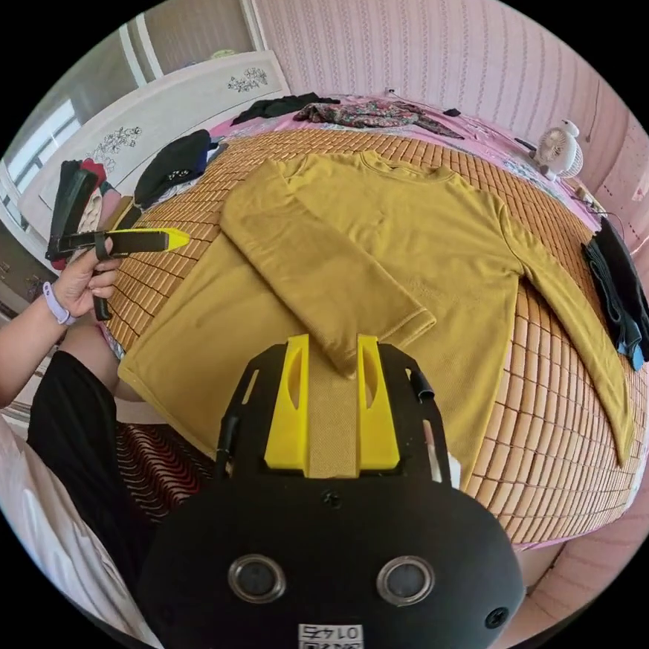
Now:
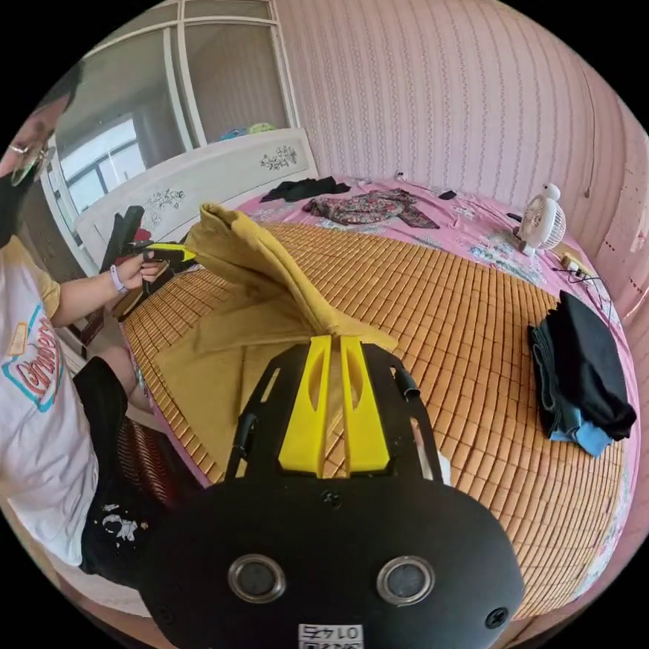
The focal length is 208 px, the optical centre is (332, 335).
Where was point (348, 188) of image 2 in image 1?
[337, 101]
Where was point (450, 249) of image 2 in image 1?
[487, 159]
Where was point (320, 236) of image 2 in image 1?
[334, 136]
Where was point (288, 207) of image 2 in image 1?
[272, 121]
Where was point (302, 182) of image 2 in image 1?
[279, 99]
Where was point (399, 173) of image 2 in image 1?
[390, 90]
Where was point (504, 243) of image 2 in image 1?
[526, 164]
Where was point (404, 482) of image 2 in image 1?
on the gripper
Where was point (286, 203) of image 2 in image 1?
[266, 119]
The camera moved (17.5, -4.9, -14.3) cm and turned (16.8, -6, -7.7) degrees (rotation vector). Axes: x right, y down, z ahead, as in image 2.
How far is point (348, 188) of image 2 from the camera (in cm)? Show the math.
Same point in image 1: (337, 101)
Lens distortion: too large to triangulate
Depth ≈ 118.0 cm
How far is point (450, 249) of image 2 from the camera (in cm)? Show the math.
Same point in image 1: (487, 159)
Lens distortion: too large to triangulate
Depth ≈ 59.6 cm
